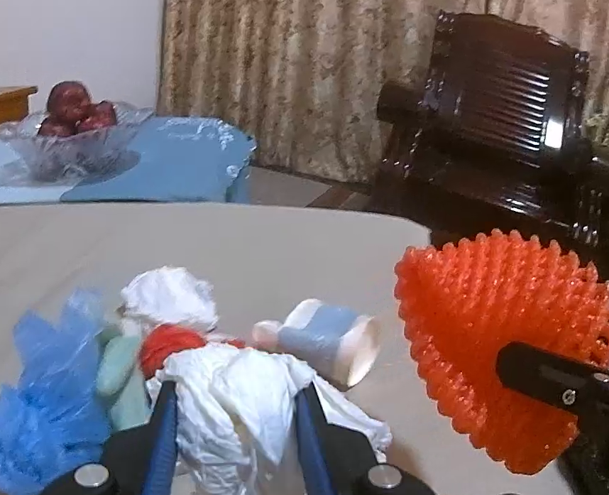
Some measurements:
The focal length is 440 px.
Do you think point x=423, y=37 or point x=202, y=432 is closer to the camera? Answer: point x=202, y=432
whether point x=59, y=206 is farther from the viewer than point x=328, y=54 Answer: No
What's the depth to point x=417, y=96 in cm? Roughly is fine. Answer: 127
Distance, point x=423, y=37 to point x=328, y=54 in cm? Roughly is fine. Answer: 50
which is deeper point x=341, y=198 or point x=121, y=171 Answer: point x=341, y=198
